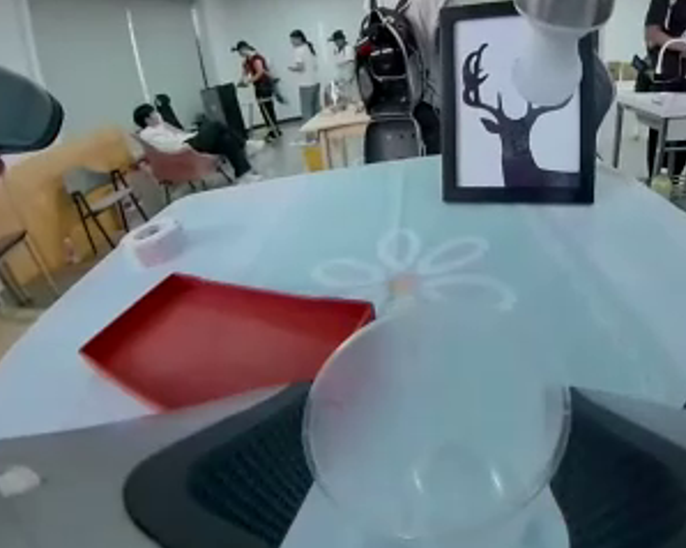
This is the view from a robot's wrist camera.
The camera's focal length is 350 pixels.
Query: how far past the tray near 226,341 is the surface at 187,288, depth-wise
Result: 68 millimetres
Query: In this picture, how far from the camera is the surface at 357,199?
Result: 398 millimetres
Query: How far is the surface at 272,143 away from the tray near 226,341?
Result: 4640 millimetres
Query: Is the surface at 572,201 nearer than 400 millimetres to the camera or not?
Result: yep
